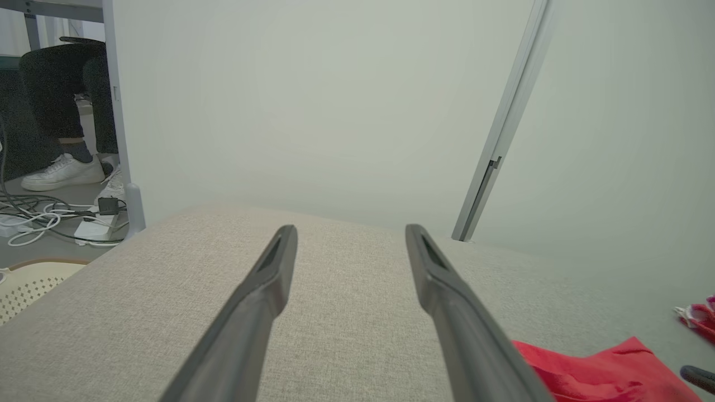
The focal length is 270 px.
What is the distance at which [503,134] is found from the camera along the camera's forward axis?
2.324 feet

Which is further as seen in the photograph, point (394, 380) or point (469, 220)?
point (469, 220)

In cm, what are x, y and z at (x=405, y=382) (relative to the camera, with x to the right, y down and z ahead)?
(4.0, 14.2, 22.6)

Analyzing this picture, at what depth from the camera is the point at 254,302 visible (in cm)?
7.0

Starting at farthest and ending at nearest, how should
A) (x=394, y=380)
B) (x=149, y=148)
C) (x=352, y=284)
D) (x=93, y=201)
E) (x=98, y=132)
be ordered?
1. (x=93, y=201)
2. (x=98, y=132)
3. (x=149, y=148)
4. (x=352, y=284)
5. (x=394, y=380)

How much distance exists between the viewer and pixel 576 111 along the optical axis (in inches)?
26.60

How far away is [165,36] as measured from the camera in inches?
23.99

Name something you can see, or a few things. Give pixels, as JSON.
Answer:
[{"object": "garment", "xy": [592, 368]}]

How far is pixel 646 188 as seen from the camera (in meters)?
0.736

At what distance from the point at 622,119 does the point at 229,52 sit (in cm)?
99.8

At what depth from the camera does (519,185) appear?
75.4cm

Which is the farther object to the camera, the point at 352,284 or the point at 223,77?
the point at 223,77

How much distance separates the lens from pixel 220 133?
699mm

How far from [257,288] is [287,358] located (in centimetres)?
19.0

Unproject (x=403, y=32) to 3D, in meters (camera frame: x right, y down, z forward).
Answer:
(0.105, -0.418, 0.617)

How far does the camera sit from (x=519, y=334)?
294 mm

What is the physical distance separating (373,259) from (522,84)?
0.607 m

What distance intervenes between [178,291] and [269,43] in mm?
589
